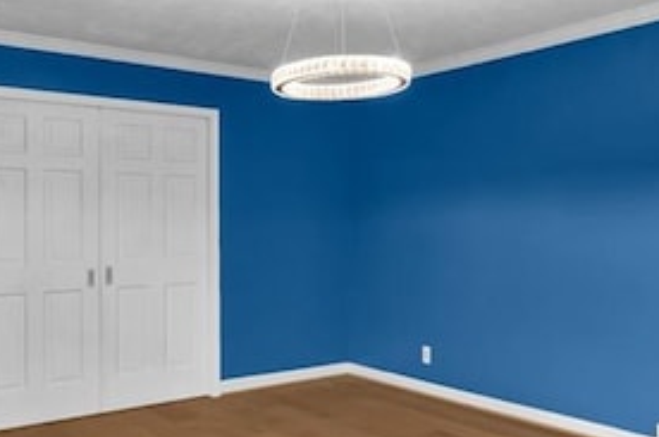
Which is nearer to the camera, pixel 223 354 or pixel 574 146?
pixel 574 146

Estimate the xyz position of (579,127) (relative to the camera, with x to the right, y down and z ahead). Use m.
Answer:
(1.61, -0.59, 4.48)

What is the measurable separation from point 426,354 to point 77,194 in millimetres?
2804

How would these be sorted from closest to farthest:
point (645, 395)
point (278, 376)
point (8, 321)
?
point (645, 395) → point (8, 321) → point (278, 376)

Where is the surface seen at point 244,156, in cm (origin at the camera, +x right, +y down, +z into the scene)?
(-64, -49, 601)

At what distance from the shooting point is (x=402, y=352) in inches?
233

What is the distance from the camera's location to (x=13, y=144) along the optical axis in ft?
17.0

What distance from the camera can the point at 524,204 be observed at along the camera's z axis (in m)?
4.87

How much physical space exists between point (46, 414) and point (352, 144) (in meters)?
3.16

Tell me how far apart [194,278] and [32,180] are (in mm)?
1334

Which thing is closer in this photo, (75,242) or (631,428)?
(631,428)

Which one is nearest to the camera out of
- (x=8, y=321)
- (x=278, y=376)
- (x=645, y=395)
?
(x=645, y=395)

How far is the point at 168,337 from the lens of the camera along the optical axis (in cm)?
576

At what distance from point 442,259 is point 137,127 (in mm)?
2467

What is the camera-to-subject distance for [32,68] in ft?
17.1

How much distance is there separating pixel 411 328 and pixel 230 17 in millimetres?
2763

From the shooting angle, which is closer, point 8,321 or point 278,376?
point 8,321

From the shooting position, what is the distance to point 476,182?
527cm

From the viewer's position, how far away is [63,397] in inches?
210

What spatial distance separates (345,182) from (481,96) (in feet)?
5.51

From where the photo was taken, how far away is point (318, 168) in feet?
20.8

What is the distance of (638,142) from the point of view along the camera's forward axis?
4103mm

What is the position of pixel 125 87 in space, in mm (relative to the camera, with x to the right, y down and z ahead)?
(-1427, -943, 5546)
